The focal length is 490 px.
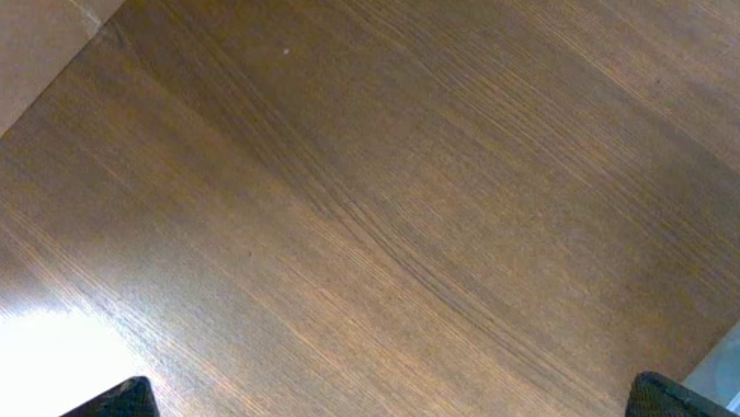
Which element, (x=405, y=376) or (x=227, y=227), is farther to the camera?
(x=227, y=227)

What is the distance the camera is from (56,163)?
0.499m

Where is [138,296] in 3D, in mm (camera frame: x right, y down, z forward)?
(-217, 83, 469)

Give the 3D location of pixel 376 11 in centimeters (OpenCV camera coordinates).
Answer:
(0.8, -19.7, 49.9)

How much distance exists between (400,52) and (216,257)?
26.7cm

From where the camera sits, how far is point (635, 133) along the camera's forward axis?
1.490ft

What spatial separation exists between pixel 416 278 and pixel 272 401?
17.0cm

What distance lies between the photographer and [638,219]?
44.0 centimetres

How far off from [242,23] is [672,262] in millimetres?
476

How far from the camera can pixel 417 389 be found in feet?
1.418

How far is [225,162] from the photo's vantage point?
0.484 meters

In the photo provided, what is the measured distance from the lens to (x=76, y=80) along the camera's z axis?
0.512 metres

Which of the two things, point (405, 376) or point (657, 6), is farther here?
point (657, 6)

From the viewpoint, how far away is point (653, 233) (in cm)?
43.6

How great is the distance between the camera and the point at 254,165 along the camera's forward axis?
0.481m

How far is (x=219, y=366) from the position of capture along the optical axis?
451 mm

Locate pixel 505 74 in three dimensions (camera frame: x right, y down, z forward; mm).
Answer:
(132, -130, 476)

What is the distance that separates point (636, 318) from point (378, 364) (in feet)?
0.781

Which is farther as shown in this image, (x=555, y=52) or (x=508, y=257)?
(x=555, y=52)

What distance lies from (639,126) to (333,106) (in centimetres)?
29.5

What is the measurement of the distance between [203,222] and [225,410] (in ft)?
0.571
